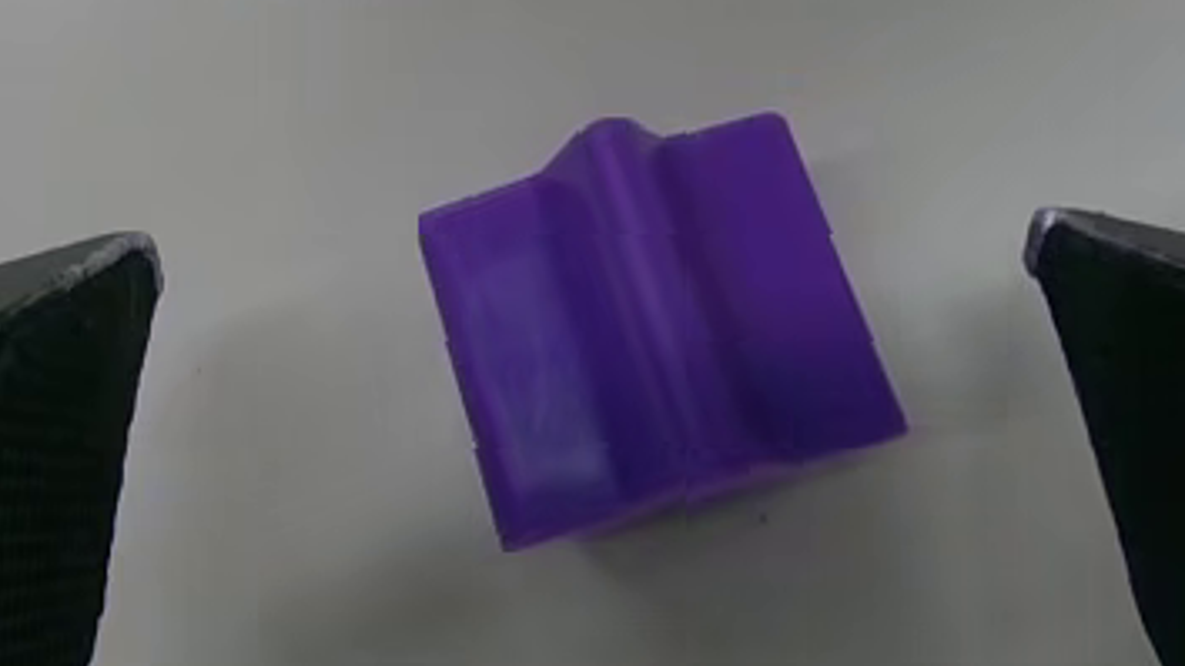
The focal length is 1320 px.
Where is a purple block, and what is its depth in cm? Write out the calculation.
Location: (664, 326)
Opposite edges: (456, 378), (836, 249)
Span in pixels = √((836 − 456)² + (378 − 249)²) = 401 px
Actual span ≈ 3.0 cm
Depth = focal length × actual span / span in pixels = 1320 × 3.0 / 401 = 9.9 cm
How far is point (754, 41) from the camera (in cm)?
13.0
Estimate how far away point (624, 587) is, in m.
0.112
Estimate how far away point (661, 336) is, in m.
0.094
